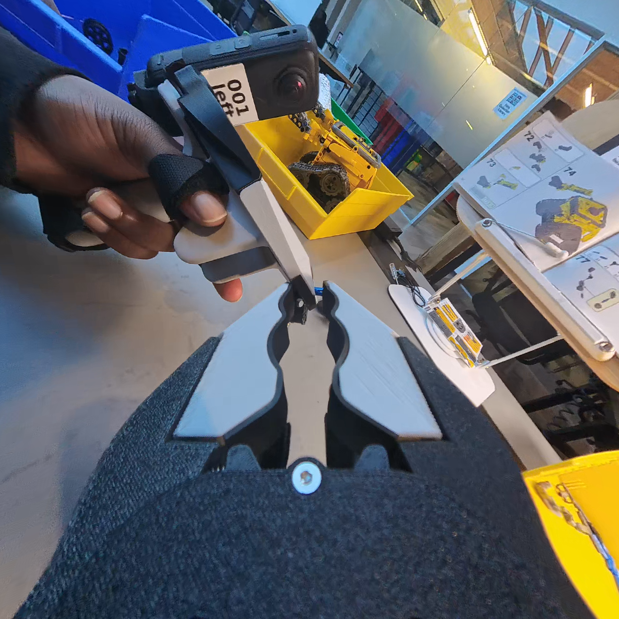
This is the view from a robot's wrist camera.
depth of the open instruction booklet @ (550, 181)
Use cm. Somewhere near 33.4 cm.
camera to the yellow tracked model @ (329, 168) distance pls
Use cm. It's about 39.4 cm away.
Which is nearer to the camera, would you say: point (509, 108) or point (388, 73)? Point (509, 108) sits closer.
What's the camera depth reading for point (438, 435) in cm? The camera is 6.3 cm from point (438, 435).
How do point (498, 401) and point (47, 278) compare, which is closer to the camera? Point (47, 278) is in front.
Identify the one closer to the camera: point (247, 335) or point (555, 408). Looks like point (247, 335).
